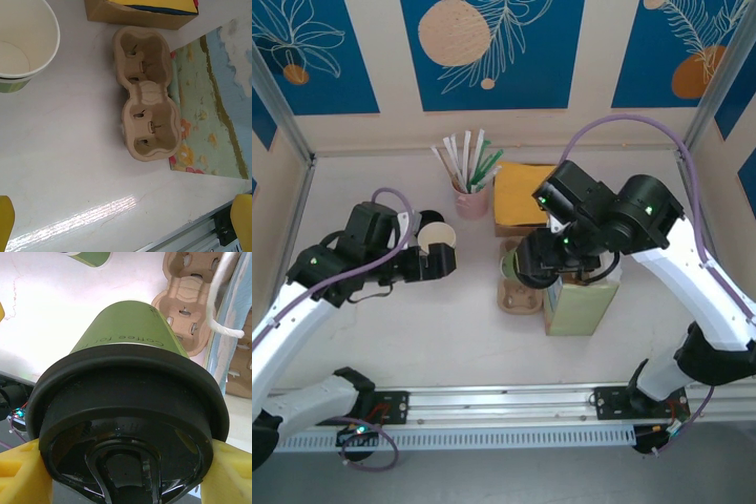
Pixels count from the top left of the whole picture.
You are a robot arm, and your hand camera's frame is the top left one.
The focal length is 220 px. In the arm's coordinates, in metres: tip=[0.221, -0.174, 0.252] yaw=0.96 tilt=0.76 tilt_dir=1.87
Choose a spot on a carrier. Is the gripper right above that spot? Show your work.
Carrier: pixel (148, 92)
Going straight down, the gripper lands at: (35, 171)
Offset right in the picture ≈ 0.156 m
Offset up in the picture ≈ 0.117 m
Picture right, in the arm's axes = (cos(yaw), sin(yaw)) = (cos(0.96), sin(0.96)) = (0.574, 0.819)
Picture up, in the arm's axes = (-sin(yaw), cos(yaw)) = (-0.819, 0.574)
Move = offset right × picture right + offset up × picture up = 0.156 × (0.574, 0.819) + 0.117 × (-0.819, 0.574) = (-0.006, 0.195) m
New position = tip + move = (0.221, -0.174) + (-0.006, 0.195) = (0.215, 0.021) m
Length of the move = √((-0.006)² + 0.195²) = 0.195 m
Lined up (within 0.02 m)? 0.195 ≥ 0.02, so no
